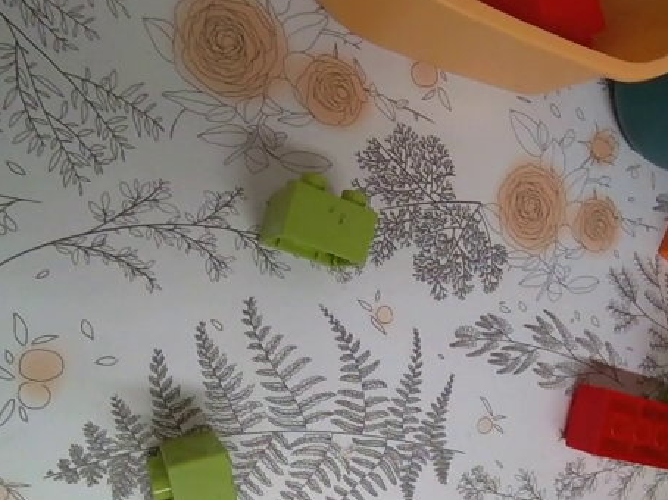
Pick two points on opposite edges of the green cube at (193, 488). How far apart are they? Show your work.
Physical size ≈ 2.6 cm
Edge pixels: (152, 496), (234, 482)
Apparent size = √((234 − 152)² + (496 − 482)²) = 83 px
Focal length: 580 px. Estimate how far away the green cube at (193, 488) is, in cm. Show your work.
Depth = focal length × physical size ÷ apparent size = 580 × 2.6 ÷ 83 = 18.2 cm
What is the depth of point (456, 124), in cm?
24.7
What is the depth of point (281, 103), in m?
0.21
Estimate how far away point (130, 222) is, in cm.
19.5
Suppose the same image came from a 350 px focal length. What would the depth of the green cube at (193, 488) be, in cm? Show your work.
Depth = focal length × physical size ÷ apparent size = 350 × 2.6 ÷ 83 = 11.0 cm
